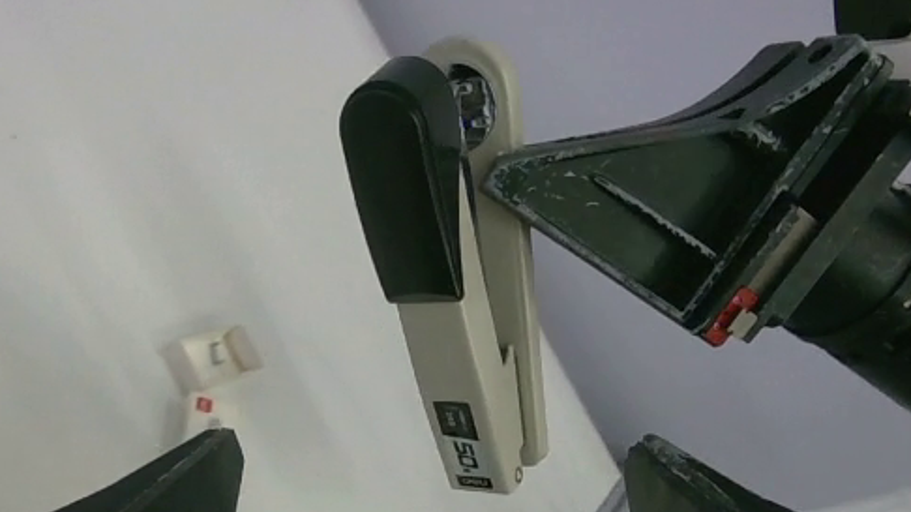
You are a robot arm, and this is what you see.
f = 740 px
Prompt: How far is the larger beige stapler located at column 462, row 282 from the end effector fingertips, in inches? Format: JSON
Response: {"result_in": 3.0}

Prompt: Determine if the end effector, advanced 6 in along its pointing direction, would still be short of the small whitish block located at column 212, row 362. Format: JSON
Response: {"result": true}

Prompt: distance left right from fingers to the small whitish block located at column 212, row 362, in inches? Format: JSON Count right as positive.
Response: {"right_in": -5.1}

